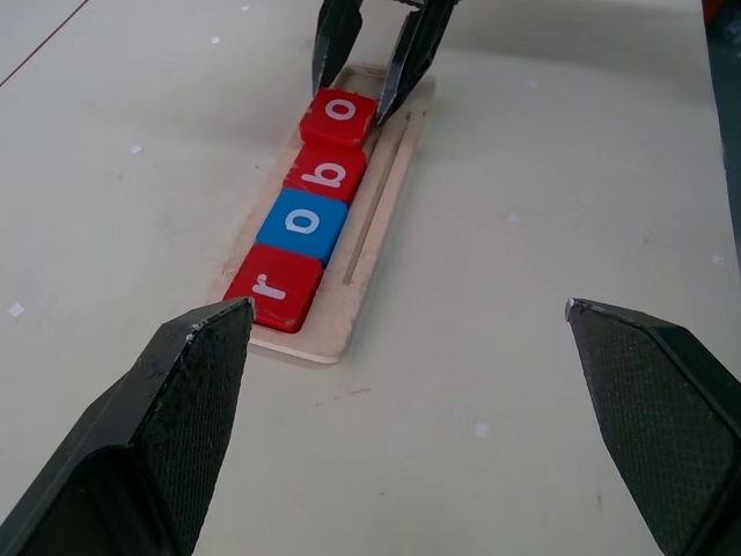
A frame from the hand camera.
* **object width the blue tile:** 0.03 m.
